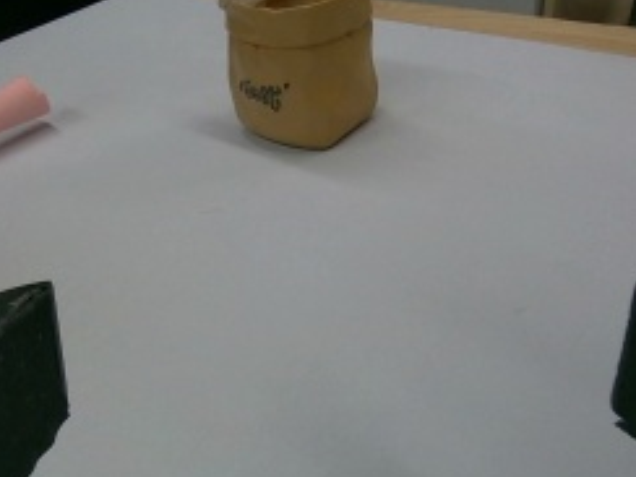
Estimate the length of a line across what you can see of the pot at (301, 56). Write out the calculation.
Actual size ≈ 7.6 cm
Edges: (227, 53), (370, 43)
Size in pixels = √((370 - 227)² + (53 - 43)²) = 143 px
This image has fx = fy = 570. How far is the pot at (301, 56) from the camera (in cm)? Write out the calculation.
Depth = focal length · actual size / size in pixels = 570 · 7.6 / 143 = 30.3 cm
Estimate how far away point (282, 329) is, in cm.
21.6
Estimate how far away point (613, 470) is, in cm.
15.6
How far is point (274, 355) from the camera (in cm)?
20.7
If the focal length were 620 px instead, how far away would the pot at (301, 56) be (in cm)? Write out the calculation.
Depth = focal length · actual size / size in pixels = 620 · 7.6 / 143 = 33.0 cm
